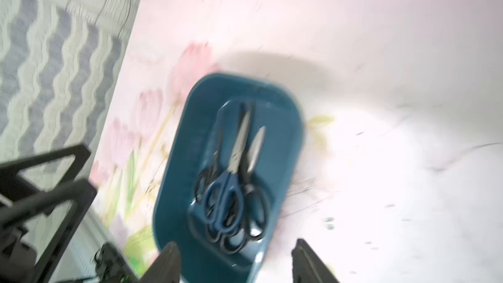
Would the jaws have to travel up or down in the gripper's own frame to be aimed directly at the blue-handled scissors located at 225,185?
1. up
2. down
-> 2
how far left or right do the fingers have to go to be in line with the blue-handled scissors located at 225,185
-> Left 0.014 m.
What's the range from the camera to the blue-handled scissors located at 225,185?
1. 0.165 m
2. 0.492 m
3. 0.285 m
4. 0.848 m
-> 3
